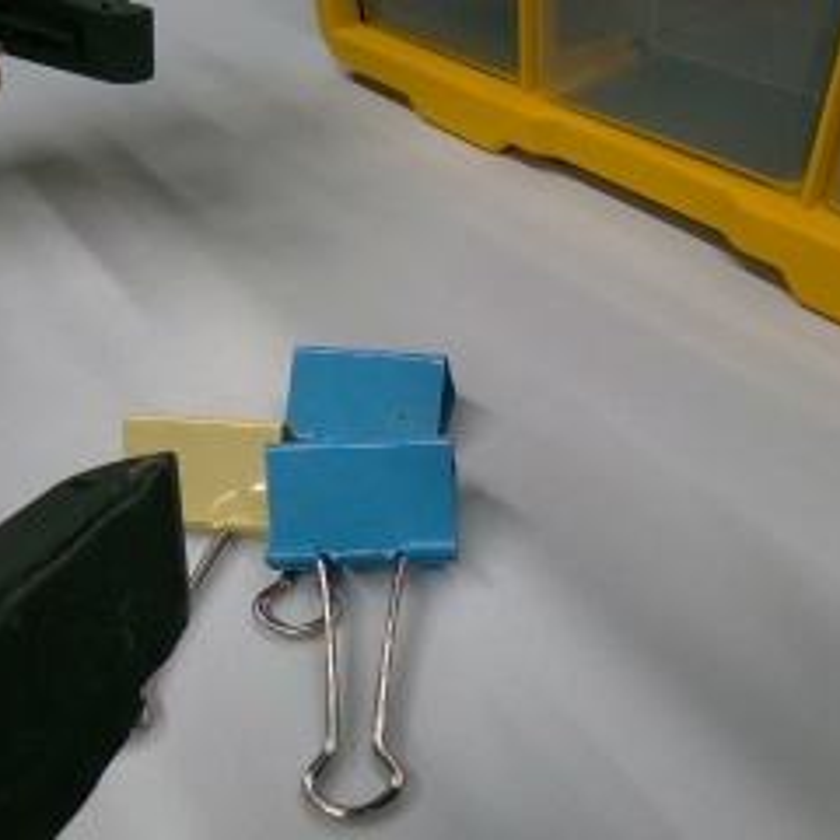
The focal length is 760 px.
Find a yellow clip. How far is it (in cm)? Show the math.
Pixel: (197, 463)
Edge pixels: (196, 531), (203, 419)
Span in pixels = sqrt((203 - 196)**2 + (531 - 419)**2) = 112 px
Actual span ~ 2.7 cm
Distance from the camera = focal length * actual span / span in pixels = 760 * 2.7 / 112 = 18.3 cm
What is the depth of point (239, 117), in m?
0.358
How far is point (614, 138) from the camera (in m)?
0.262
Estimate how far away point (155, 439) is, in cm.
18.4
